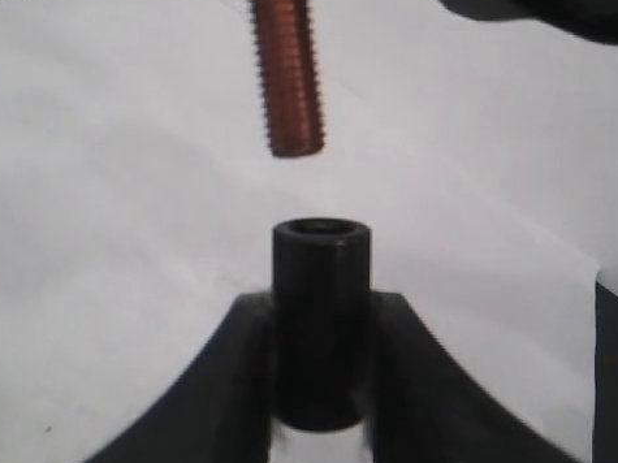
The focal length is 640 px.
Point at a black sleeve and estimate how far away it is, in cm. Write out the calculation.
Pixel: (320, 312)
Edge pixels: (320, 217), (323, 432)
Span in the image = √((323 - 320)² + (432 - 217)²) = 215 px
Real span ≈ 3.7 cm
Depth = focal length × real span / span in the image = 640 × 3.7 / 215 = 11.0 cm
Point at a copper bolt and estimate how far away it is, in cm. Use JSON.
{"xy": [284, 46], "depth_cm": 10.0}
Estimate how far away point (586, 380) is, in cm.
53.6
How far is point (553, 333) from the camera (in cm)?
56.4
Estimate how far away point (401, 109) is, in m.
0.69
